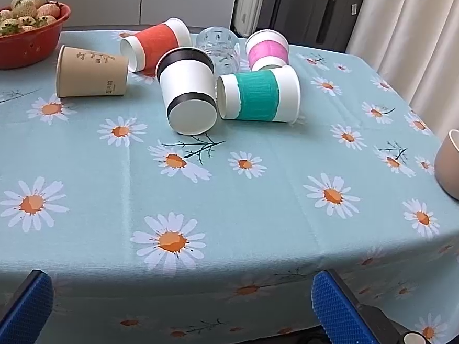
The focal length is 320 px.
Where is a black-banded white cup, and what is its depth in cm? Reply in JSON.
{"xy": [187, 90], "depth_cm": 33.7}
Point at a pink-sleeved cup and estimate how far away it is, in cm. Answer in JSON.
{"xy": [266, 49], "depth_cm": 44.4}
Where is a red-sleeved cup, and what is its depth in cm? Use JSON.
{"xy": [156, 43], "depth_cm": 43.5}
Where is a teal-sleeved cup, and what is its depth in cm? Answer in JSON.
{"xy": [259, 92], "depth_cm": 36.2}
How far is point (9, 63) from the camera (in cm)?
42.8
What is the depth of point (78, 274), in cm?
23.9
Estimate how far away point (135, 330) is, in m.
0.338
